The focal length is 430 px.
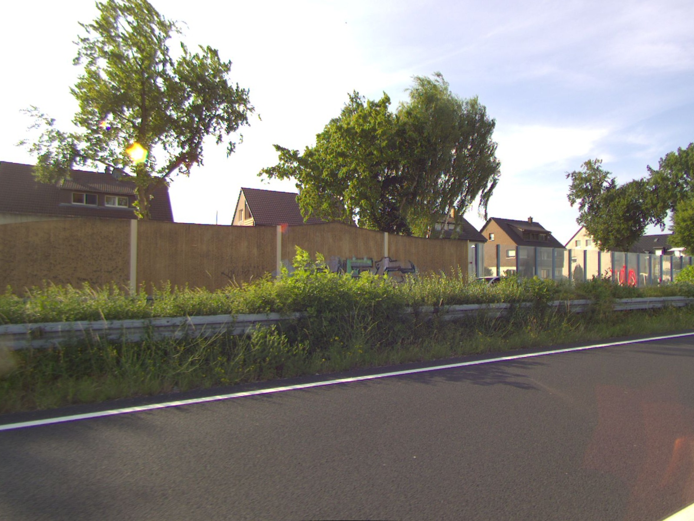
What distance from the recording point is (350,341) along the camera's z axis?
22.4ft

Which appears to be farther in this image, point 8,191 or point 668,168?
point 668,168

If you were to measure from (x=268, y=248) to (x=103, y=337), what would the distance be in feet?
46.4

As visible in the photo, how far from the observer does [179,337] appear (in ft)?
19.5

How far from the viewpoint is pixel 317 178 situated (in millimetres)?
27541

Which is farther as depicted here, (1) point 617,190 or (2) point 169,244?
(1) point 617,190

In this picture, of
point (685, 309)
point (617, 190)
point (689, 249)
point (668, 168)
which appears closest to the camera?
point (685, 309)

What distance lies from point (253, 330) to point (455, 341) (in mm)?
3889

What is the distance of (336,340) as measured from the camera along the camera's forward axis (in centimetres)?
699

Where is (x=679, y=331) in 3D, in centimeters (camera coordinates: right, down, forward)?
(794, 162, 1012)

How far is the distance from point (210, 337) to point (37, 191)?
35865 millimetres

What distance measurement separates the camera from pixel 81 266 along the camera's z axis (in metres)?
16.0

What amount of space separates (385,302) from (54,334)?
16.0ft

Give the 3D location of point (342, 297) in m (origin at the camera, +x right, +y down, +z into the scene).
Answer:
(-0.07, 0.61, 7.39)

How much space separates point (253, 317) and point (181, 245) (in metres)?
12.5

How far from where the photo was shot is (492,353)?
23.6ft

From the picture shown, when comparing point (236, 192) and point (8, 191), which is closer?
point (8, 191)

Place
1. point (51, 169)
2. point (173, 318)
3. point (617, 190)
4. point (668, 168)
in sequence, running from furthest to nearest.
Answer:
point (668, 168), point (617, 190), point (51, 169), point (173, 318)

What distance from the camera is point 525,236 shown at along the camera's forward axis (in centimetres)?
6262

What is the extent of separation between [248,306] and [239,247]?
41.9ft

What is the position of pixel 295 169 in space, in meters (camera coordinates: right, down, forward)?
(-3.43, -5.85, 28.70)

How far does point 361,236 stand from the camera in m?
22.1

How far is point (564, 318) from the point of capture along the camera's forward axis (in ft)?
33.5
